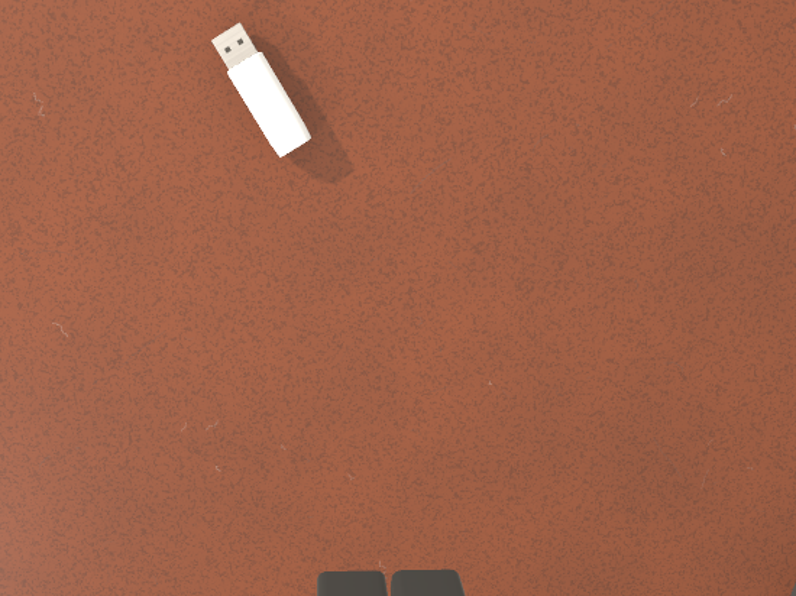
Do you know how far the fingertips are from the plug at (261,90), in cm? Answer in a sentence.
The distance from the fingertips to the plug at (261,90) is 20 centimetres.

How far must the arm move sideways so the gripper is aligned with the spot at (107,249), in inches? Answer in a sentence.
Seen from the wrist camera, the spot at (107,249) is offset from the fingertips by 4 inches left.

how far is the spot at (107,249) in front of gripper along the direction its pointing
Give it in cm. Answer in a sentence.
Only counting the approach direction, the spot at (107,249) is forward of the fingertip plane by 19 centimetres.

